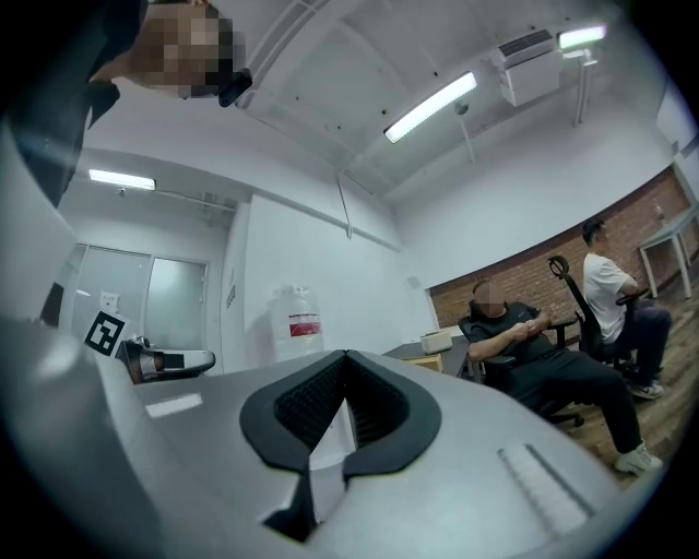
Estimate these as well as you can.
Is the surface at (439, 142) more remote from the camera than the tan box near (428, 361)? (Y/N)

Y

